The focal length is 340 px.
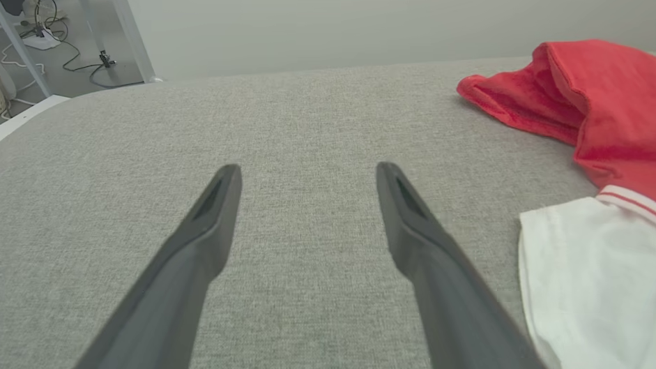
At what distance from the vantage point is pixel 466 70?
0.344 meters

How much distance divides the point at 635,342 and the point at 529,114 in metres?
0.158

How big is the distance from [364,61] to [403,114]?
336 mm

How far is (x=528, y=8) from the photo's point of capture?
529 millimetres

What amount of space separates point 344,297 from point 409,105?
0.602ft

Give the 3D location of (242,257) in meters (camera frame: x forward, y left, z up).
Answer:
(0.181, 0.045, -0.038)

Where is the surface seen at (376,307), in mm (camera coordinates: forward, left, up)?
(163, -22, -56)

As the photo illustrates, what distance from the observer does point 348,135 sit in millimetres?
261

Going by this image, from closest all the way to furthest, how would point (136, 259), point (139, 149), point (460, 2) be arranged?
1. point (136, 259)
2. point (139, 149)
3. point (460, 2)

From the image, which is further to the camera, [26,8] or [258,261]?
[26,8]

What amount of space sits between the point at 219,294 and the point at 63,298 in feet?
0.274

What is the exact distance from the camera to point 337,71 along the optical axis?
35.9 centimetres

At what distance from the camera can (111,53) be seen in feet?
4.118

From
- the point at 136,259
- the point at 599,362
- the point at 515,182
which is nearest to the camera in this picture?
the point at 599,362

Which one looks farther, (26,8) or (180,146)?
(26,8)

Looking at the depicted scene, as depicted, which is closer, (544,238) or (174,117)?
(544,238)

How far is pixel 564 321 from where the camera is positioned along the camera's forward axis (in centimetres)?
15.8

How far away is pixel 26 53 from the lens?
90.8cm

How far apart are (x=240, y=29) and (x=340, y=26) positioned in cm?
16.6

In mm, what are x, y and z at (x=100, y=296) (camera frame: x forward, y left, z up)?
(166, 115, -57)

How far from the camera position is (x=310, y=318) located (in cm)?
15.8

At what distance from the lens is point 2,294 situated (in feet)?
0.554

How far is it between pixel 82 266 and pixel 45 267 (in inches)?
0.93
